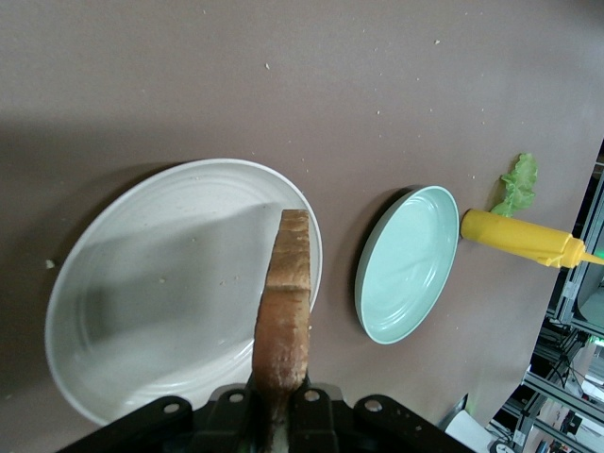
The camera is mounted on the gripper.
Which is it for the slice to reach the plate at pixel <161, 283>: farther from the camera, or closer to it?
farther
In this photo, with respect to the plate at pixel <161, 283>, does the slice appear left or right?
right
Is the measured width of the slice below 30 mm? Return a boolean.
true
